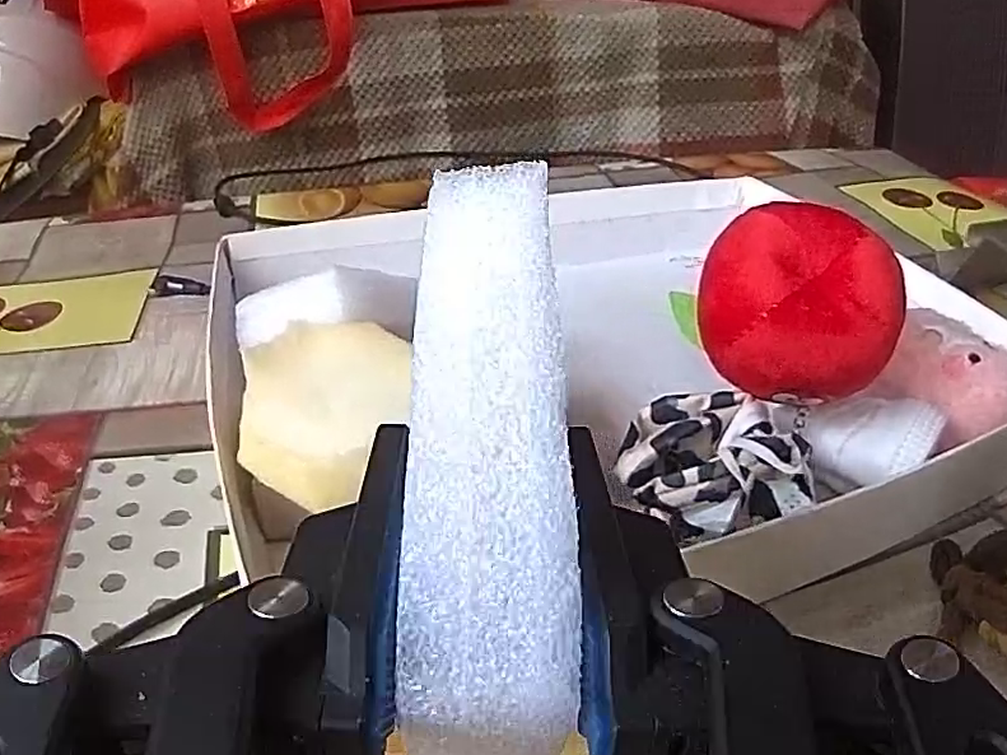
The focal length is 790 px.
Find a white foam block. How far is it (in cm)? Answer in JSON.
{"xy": [490, 532], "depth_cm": 8.8}
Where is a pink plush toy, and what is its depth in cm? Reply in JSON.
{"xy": [943, 366], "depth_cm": 24.9}
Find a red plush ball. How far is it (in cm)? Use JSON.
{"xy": [802, 290], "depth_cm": 21.1}
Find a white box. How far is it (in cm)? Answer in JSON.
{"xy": [632, 245], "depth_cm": 41.5}
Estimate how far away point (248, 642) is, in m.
0.069
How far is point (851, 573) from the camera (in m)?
0.210
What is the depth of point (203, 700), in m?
0.061
